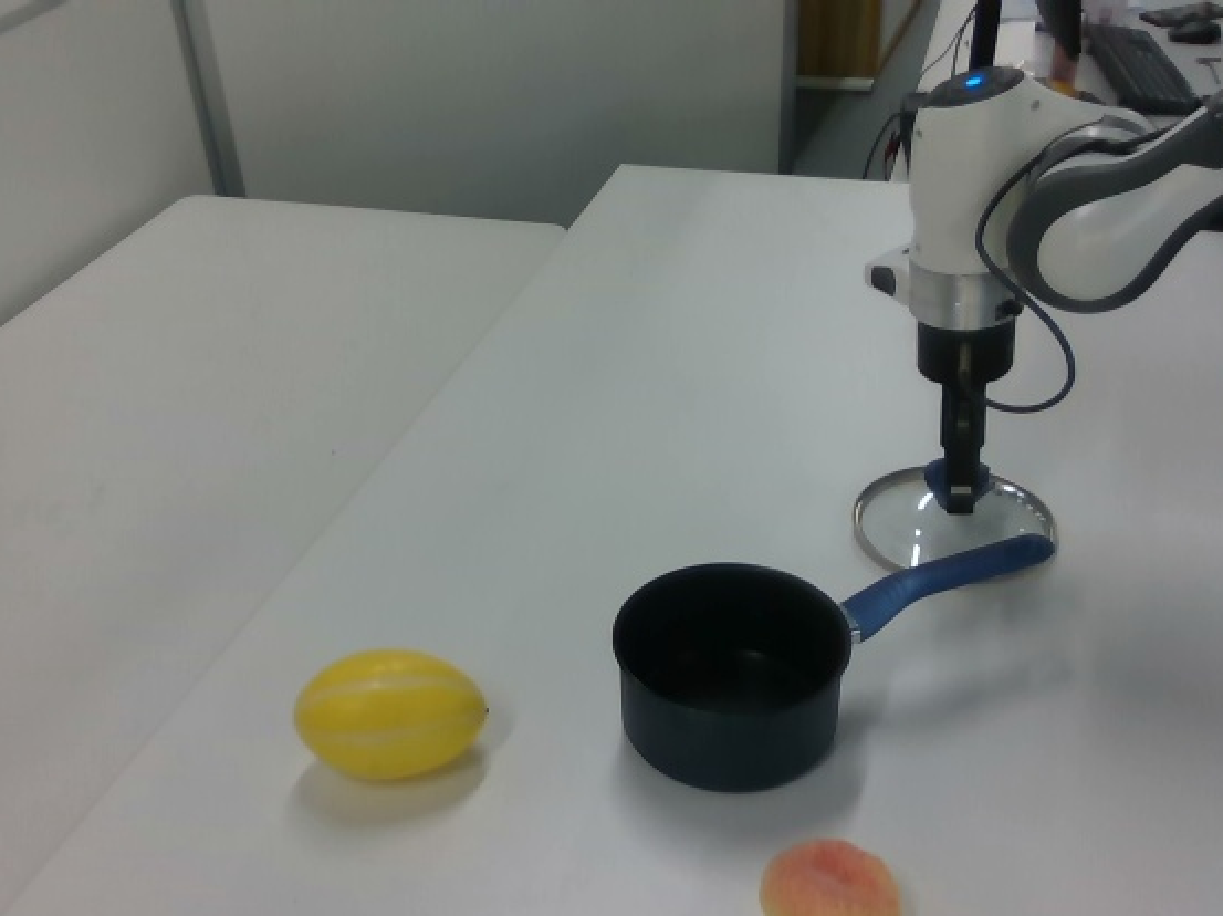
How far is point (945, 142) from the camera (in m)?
0.96
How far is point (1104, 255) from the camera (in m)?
0.88
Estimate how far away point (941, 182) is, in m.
0.97
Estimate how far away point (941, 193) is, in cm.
98.0
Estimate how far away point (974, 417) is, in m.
1.08
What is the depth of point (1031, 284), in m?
0.92
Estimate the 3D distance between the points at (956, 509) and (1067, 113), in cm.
32.8
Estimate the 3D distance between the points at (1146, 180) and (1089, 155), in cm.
5.8
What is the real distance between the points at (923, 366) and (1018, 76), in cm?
23.4
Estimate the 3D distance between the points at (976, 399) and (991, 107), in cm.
23.6
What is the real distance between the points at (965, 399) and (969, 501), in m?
0.09
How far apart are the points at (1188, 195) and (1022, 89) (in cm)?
15.2
